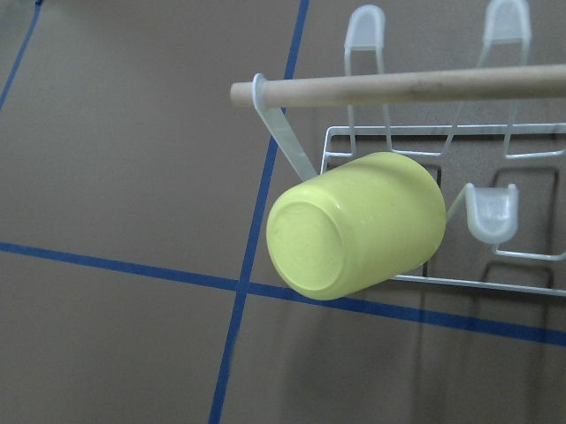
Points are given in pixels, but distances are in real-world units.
Question: Distance of the point at (314, 261) relative to the point at (124, 393)?
Answer: roughly 27.1cm

Question: Distance of the point at (53, 28) relative to the point at (79, 349)?
Answer: roughly 43.1cm

Question: Distance of the point at (327, 409) relative to the point at (352, 321)?
Answer: roughly 6.9cm

Question: What's the distance from my viewpoint to the point at (314, 261)?
Answer: roughly 19.2cm

Question: quick check: the point at (53, 28) or the point at (527, 142) closer to cam?
Answer: the point at (527, 142)

Question: Can you tell how far the point at (352, 321) is from the camera?
Answer: roughly 32.6cm

